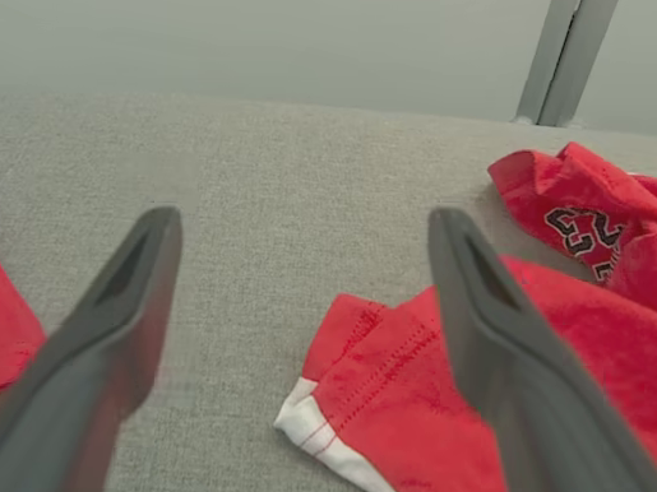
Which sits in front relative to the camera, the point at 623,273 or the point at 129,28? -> the point at 623,273
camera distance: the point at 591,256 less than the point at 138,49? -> yes
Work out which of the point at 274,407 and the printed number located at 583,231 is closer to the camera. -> the point at 274,407
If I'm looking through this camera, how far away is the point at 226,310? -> 0.273 meters
